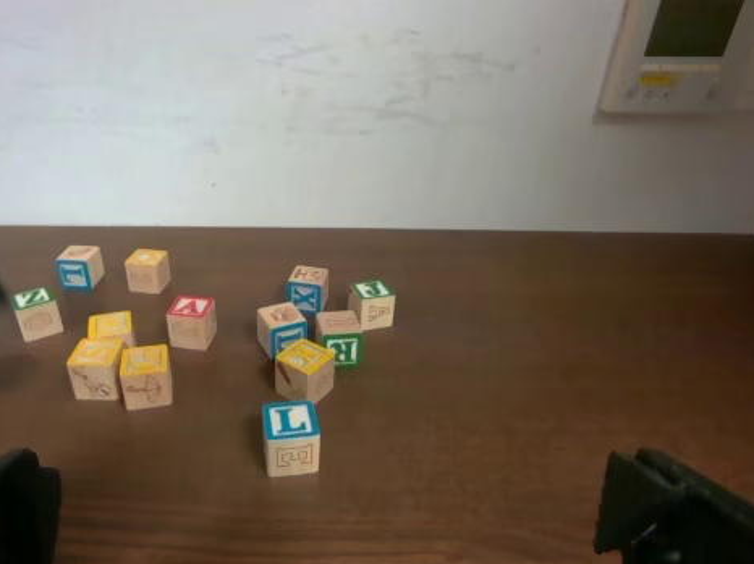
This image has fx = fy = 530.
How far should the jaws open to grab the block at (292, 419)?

approx. 3.1 cm

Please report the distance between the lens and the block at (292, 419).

approx. 30.4 cm

